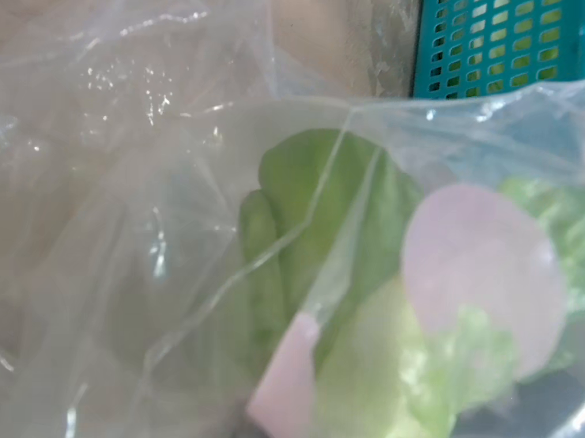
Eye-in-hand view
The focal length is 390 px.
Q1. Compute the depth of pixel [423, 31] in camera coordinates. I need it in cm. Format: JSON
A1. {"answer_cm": 30}

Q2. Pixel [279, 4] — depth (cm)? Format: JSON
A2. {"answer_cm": 18}

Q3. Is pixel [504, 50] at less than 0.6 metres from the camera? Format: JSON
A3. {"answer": true}

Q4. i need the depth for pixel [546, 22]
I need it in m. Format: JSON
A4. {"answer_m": 0.23}

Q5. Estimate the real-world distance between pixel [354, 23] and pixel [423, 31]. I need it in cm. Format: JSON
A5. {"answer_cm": 9}

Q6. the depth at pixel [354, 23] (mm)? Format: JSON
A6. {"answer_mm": 235}

